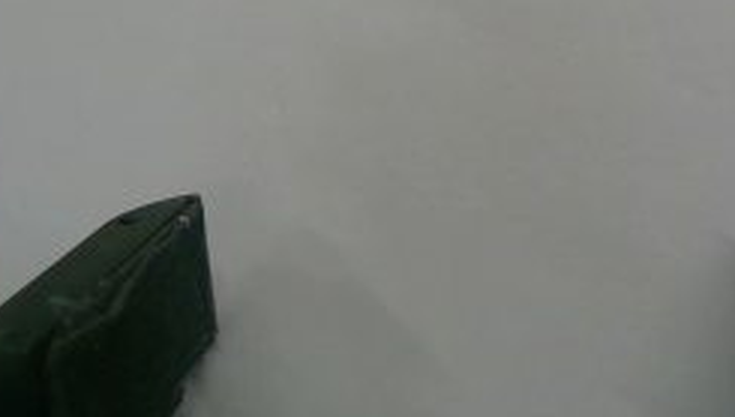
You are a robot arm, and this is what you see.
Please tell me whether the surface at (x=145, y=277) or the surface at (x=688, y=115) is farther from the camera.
surface at (x=688, y=115)
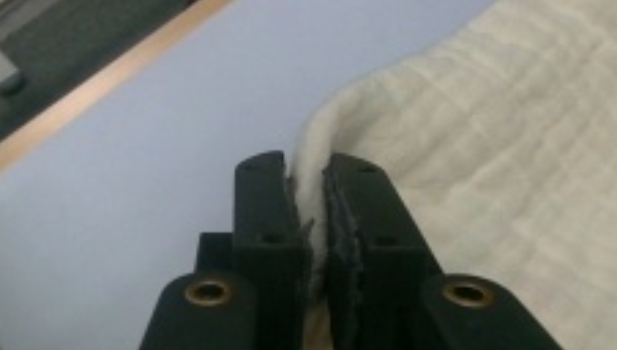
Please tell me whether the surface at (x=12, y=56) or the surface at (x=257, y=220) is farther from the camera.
surface at (x=12, y=56)
